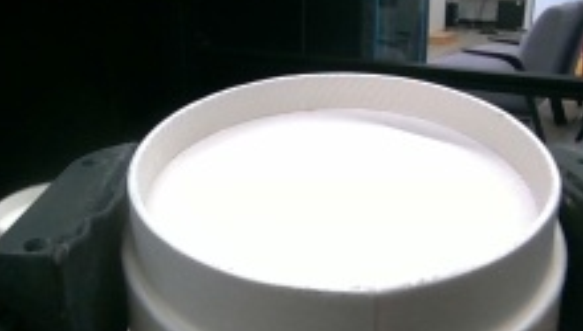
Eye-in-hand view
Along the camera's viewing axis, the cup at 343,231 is 8 cm out.
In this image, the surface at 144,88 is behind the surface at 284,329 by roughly 141 cm.
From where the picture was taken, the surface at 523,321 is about 7 cm away.
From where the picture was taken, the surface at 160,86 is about 147 cm away.
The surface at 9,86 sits 117 cm from the camera.
